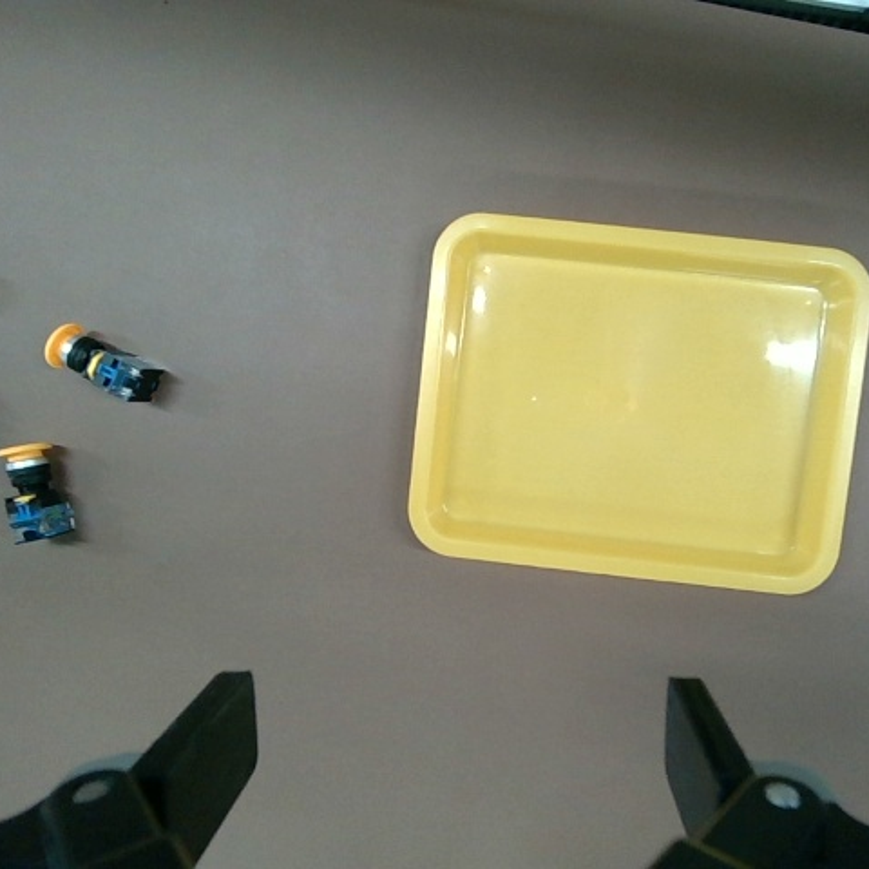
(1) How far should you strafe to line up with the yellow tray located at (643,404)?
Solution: 11.8 centimetres to the right
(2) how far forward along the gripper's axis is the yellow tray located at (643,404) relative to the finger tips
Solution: 40.1 centimetres
